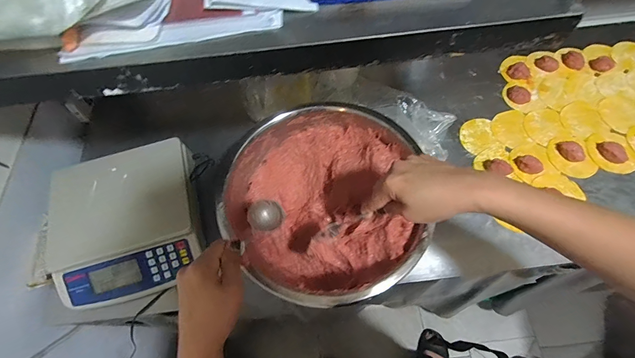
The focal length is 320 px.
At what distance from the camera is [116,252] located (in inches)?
19.16

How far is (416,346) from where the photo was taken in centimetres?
114.1

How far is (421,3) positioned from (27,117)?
0.602 metres

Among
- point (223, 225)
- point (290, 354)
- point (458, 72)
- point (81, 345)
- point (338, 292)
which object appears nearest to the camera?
point (338, 292)

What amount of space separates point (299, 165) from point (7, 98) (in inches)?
17.76

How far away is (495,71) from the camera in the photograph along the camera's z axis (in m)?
0.648

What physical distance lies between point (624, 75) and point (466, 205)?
0.612 m

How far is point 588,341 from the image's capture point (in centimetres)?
107.9

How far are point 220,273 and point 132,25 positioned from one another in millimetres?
255

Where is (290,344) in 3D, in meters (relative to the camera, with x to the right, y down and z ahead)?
(-0.094, 0.575, 1.119)

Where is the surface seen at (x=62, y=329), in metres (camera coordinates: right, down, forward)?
(-0.403, 0.237, 0.509)

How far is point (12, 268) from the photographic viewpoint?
0.466 metres

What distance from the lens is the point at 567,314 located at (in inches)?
43.01

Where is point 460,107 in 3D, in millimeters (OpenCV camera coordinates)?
(281, -140, 633)

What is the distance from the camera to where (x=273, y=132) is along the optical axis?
1.630 feet

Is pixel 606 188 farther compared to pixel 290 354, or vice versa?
pixel 290 354

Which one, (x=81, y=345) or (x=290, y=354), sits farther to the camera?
(x=290, y=354)

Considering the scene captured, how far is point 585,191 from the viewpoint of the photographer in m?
0.539

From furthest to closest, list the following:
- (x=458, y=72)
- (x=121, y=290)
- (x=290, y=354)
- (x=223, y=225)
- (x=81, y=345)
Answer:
(x=290, y=354), (x=458, y=72), (x=81, y=345), (x=121, y=290), (x=223, y=225)

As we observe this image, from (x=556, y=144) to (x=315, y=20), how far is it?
1.650 ft

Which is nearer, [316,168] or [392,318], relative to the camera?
[316,168]

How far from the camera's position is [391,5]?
330mm

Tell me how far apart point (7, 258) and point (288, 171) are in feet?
1.384
